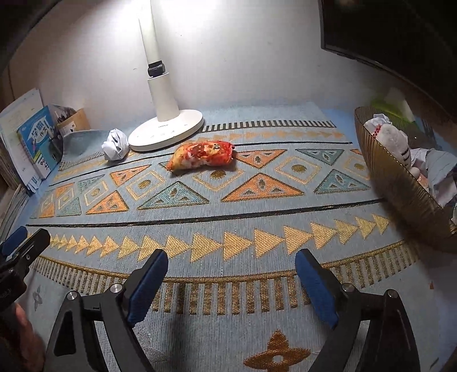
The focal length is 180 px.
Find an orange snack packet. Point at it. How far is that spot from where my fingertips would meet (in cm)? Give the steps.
Where the fingertips would meet: pixel (231, 251), depth ≈ 12.9 cm
Orange snack packet: pixel (191, 155), depth ≈ 20.4 cm
Forward = object depth - fingertip depth = 20.4 - 12.9 = 7.5 cm
Right of the fingertips ≈ -4.8 cm
Down from the fingertips ≈ -9.4 cm
Total distance = √(forward² + right² + down²) = √(7.5² + (-4.8)² + (-9.4)²) = 12.9 cm
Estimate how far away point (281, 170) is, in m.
0.201
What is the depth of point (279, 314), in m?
0.102
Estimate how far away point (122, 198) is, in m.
0.198
